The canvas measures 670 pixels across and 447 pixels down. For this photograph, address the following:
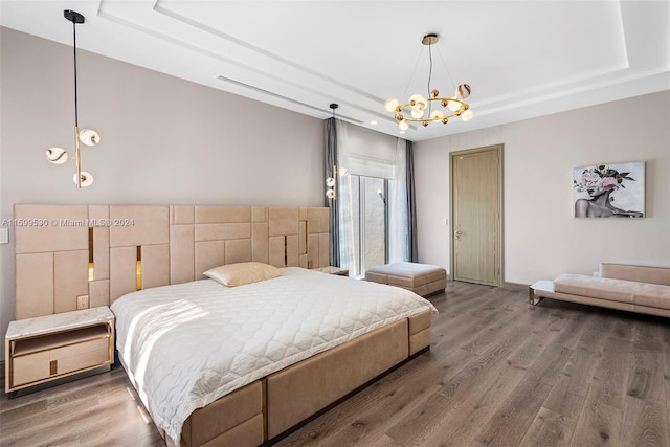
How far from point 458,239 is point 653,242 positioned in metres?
2.69

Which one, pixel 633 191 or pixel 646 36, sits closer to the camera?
pixel 646 36

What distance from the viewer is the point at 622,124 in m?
4.34

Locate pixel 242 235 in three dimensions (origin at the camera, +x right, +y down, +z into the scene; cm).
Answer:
(-115, 14, 389)

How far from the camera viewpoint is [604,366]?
8.84ft

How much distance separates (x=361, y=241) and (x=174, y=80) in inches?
153

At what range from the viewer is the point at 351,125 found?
5516mm

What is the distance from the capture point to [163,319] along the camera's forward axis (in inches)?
87.6

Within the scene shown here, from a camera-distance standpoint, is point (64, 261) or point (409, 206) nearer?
point (64, 261)

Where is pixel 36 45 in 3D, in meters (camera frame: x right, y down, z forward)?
(-2.60, -1.55, 2.73)

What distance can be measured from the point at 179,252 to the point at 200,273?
1.11 feet

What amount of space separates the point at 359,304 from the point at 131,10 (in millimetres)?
2941

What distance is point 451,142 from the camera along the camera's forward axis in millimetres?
6156

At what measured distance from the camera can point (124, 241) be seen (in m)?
3.03

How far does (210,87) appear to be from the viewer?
3.83 meters

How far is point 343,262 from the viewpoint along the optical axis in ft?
17.9

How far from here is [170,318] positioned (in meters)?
2.24

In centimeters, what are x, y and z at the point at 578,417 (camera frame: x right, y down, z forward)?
(159, 126, 205)

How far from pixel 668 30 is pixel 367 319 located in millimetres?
3659

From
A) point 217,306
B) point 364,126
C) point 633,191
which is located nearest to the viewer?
point 217,306

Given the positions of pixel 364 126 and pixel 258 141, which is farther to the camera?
pixel 364 126

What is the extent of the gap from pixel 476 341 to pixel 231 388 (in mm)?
2586

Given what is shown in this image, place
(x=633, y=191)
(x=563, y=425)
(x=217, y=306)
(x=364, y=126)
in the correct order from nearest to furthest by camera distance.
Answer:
(x=563, y=425), (x=217, y=306), (x=633, y=191), (x=364, y=126)
